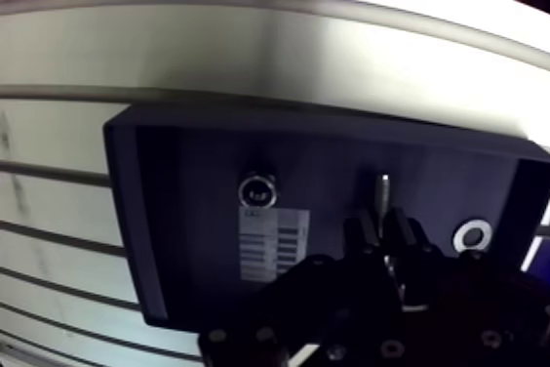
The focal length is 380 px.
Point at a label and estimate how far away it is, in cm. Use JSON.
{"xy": [274, 227], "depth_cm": 19.3}
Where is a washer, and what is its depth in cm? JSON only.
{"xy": [479, 224], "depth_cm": 19.1}
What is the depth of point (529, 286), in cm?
10.9
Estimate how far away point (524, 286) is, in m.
0.109
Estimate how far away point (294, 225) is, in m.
0.193
